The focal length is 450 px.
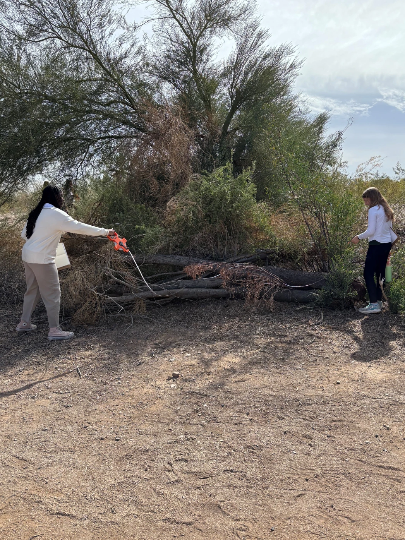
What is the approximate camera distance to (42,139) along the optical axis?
26.3 feet

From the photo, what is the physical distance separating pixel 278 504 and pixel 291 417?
38.0 inches

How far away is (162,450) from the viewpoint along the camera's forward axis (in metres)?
3.02

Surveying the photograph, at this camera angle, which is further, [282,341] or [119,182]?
[119,182]

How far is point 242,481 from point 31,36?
8.29 meters

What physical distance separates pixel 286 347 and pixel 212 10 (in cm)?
724

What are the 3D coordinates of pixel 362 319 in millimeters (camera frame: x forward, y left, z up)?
(5405, -1929, -599)

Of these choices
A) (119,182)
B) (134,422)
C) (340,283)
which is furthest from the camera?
(119,182)

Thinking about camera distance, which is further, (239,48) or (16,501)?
(239,48)

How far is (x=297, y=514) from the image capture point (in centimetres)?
242

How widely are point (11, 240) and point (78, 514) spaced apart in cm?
641

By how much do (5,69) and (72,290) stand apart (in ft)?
14.3

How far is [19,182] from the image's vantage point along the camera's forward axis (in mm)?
8267

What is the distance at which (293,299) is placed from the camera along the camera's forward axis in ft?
19.5

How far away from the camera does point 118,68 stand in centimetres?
852

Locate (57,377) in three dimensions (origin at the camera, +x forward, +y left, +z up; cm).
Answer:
(428, 141, -104)

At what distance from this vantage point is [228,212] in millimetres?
6630

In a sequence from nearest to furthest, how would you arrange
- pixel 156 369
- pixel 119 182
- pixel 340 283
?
1. pixel 156 369
2. pixel 340 283
3. pixel 119 182

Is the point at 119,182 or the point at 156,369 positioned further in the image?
the point at 119,182

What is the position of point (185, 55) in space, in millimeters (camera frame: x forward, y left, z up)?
(9040, 348, 4319)

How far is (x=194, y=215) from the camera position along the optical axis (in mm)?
6708

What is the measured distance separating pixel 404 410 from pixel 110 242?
431cm

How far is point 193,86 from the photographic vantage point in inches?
360
